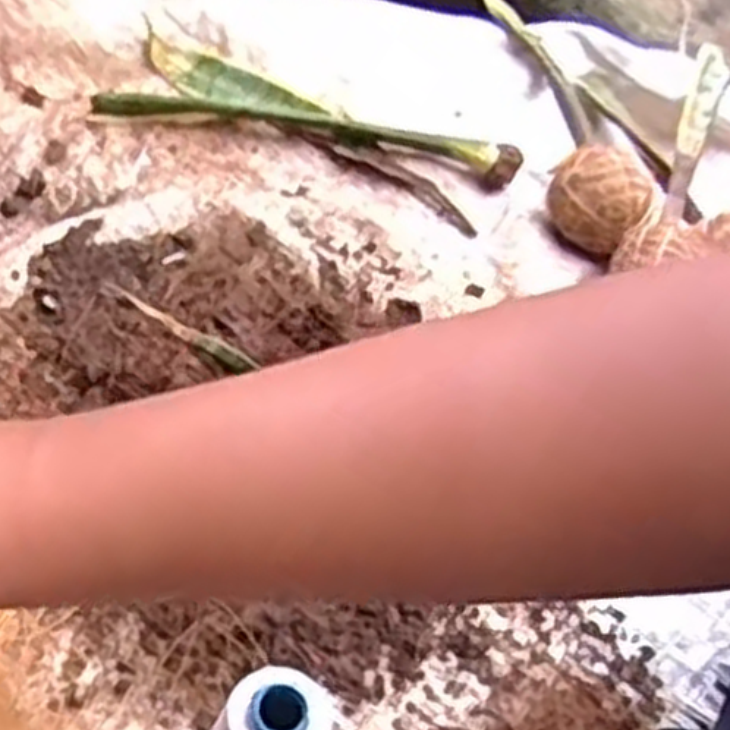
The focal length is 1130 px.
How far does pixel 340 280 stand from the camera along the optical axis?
766mm

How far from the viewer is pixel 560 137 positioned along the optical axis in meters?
0.864

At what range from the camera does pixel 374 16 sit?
88.4 centimetres

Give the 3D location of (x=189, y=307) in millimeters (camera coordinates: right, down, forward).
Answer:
(-112, -37, 718)

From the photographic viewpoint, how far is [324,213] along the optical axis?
2.616 feet

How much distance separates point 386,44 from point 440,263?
0.196 metres

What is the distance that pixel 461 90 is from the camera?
88.3 cm

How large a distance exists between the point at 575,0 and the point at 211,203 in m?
0.372

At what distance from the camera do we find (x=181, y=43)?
33.20 inches

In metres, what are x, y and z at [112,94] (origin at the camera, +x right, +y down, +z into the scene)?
(-0.182, -0.193, 0.810)

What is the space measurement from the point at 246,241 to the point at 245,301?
6.3cm

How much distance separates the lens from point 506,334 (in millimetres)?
315

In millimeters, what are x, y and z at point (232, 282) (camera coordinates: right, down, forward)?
(-87, -53, 734)

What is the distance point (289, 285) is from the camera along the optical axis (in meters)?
0.758

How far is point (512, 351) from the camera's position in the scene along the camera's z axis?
31.3 cm
